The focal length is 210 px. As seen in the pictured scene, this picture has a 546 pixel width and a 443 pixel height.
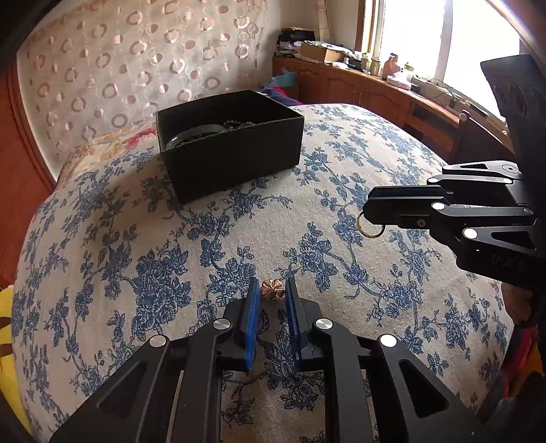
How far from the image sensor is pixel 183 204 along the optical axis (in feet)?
0.582

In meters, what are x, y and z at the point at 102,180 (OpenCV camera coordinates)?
(-0.230, -0.071, 0.209)

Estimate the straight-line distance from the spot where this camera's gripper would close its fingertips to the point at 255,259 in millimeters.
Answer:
24

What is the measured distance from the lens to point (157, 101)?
4.680ft

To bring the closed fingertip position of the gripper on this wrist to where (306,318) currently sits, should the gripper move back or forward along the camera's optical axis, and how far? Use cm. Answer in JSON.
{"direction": "back", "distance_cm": 4.7}

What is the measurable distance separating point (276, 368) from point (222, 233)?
0.104 meters

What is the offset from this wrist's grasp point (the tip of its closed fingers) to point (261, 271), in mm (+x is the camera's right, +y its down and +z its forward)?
(-7, -8, 10)

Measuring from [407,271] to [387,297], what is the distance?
3.3 centimetres

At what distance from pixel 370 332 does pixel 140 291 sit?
160mm

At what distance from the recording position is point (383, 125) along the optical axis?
0.321 m

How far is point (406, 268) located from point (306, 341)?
118 mm

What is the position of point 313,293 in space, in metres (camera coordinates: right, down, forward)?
(0.027, 0.040, 0.131)

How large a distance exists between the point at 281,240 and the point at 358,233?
0.210ft

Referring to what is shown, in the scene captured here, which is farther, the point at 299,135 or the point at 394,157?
the point at 394,157

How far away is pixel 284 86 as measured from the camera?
1.506 metres

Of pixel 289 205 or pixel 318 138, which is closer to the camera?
pixel 289 205

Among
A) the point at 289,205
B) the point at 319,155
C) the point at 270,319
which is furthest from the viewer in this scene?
the point at 319,155

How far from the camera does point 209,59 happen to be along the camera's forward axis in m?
1.371

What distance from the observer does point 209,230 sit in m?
0.160

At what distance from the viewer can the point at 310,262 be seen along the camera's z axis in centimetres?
14.5

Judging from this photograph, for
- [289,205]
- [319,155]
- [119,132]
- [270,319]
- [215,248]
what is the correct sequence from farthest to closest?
[119,132]
[319,155]
[289,205]
[215,248]
[270,319]

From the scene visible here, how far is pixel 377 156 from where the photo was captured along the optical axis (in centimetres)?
24.3

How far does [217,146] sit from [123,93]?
198.1cm

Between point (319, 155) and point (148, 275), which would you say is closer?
point (148, 275)

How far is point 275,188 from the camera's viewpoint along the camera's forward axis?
192 mm

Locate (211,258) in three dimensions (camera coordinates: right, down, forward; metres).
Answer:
(-0.044, 0.019, 0.145)

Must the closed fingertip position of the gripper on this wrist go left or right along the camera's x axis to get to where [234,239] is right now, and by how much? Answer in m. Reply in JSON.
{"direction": "left", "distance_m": 0.029}
